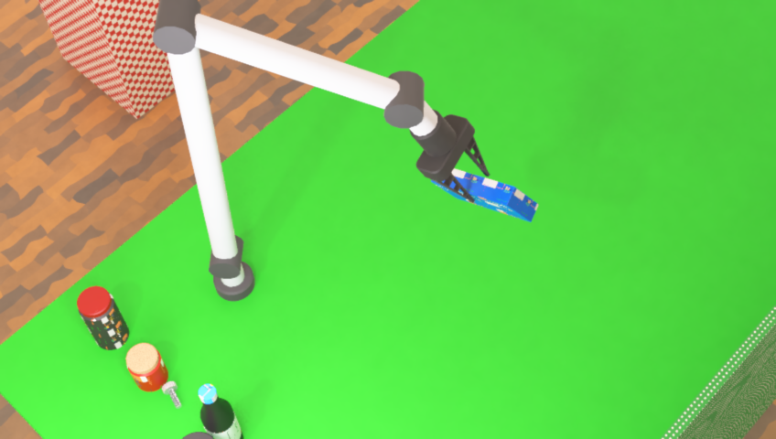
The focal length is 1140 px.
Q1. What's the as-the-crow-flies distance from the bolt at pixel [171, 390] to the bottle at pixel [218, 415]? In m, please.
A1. 0.2 meters

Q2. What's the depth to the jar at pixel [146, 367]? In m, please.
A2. 2.2 meters

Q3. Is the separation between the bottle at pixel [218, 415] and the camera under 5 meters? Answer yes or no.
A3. yes

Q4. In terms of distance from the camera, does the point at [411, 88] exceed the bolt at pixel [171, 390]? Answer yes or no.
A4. no

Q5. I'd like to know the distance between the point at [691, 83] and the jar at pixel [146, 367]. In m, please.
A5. 1.4 meters

